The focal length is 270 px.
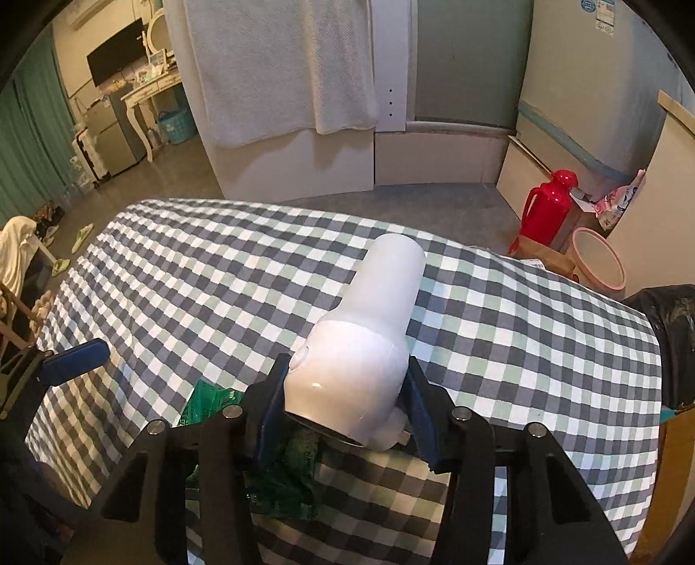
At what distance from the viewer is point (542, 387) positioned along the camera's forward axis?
0.108m

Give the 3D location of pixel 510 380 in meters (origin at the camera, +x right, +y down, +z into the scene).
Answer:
(0.083, 0.045, 0.113)

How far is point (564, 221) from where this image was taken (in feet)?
2.039

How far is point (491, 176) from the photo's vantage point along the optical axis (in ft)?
3.364

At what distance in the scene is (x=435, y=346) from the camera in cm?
13.1

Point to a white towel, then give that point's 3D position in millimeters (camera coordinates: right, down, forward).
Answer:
[282, 65], at (-189, -662, 562)

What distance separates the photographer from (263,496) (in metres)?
0.080

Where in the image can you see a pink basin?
(600, 261)

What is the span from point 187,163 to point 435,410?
6.711ft

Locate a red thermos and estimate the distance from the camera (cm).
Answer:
(547,209), 59.9 cm

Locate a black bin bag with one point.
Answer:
(669, 330)

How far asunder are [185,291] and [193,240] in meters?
0.050

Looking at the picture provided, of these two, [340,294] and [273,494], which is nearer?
[273,494]

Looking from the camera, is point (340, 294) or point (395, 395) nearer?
point (395, 395)

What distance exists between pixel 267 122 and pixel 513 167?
965mm

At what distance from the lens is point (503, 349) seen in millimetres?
122

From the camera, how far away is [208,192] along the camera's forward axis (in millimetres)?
1191

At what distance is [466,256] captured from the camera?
6.13 inches

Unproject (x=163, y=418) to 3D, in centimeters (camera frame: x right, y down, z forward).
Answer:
(-10.7, 7.4, 11.6)

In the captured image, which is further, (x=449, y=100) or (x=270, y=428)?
(x=449, y=100)

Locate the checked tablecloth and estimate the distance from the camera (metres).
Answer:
(217, 270), 0.173 metres

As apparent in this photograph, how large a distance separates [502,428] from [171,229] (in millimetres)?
270
